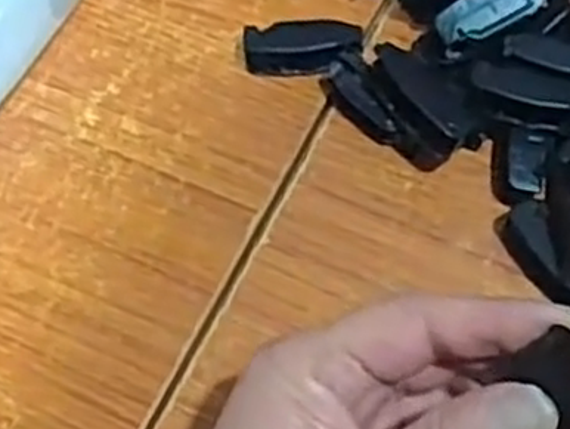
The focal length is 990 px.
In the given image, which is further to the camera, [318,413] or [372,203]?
[372,203]

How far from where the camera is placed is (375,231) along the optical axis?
15.20 inches

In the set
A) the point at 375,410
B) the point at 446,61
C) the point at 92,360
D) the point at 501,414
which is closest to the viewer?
the point at 501,414

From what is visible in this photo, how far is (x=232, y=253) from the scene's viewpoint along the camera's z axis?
1.257 feet

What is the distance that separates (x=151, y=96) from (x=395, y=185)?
4.29 inches

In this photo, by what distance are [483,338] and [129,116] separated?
7.86 inches

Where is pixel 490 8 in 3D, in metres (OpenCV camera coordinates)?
(0.080, -0.080, 0.387)

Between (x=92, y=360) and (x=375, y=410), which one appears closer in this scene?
(x=375, y=410)

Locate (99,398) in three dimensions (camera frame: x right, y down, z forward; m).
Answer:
(-0.067, 0.066, 0.357)

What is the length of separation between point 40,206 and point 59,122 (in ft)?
0.128

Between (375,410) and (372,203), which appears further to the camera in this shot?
(372,203)

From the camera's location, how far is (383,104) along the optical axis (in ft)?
1.281

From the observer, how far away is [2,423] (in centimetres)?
35.4

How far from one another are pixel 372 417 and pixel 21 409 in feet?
0.452

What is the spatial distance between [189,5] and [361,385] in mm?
222

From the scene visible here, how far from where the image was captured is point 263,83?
41.8cm

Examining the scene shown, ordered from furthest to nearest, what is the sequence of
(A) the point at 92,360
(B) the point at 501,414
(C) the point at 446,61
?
(C) the point at 446,61 → (A) the point at 92,360 → (B) the point at 501,414

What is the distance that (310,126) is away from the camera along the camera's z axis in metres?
0.407

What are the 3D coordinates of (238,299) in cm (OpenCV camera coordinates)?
(-1.8, 3.2, 37.4)

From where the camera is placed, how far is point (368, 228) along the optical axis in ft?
1.268

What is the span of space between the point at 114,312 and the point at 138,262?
0.022 m

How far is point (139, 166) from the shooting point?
40.2 centimetres

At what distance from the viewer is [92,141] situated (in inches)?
16.06
